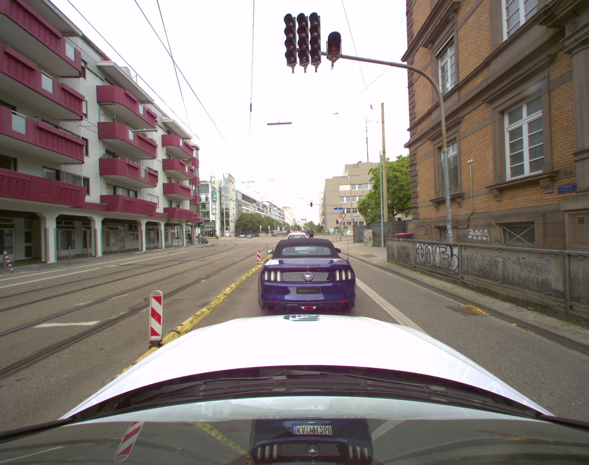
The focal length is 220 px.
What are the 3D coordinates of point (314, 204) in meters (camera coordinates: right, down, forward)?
(2.16, -3.57, 29.84)

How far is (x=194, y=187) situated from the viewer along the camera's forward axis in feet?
106

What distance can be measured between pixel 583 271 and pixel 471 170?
6.46 metres

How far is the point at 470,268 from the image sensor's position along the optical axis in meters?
5.11

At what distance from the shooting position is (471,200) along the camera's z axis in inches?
329

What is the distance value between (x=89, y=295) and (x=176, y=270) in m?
3.63

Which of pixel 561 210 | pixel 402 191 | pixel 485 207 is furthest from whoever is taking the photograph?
pixel 402 191

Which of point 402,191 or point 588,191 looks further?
point 402,191

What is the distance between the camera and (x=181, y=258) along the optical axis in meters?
14.3

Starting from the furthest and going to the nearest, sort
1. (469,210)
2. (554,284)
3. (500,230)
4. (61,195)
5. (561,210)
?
(61,195)
(469,210)
(500,230)
(561,210)
(554,284)

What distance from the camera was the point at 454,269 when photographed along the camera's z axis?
5.66 metres

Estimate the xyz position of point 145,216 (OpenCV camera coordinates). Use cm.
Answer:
(-1484, -144, 2129)

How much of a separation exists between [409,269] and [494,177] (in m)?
4.17

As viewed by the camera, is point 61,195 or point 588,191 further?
point 61,195

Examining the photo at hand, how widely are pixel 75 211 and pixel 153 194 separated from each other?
8861 millimetres

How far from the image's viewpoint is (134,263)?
12913 millimetres

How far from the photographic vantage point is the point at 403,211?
102ft

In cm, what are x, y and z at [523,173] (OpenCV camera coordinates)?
(685, -174, 671)

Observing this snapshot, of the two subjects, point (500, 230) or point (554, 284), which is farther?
point (500, 230)

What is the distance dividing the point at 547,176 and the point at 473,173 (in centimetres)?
258

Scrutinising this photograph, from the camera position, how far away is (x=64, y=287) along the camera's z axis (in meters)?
6.89

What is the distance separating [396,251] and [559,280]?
17.6 feet

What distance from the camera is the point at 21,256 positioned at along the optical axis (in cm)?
1505
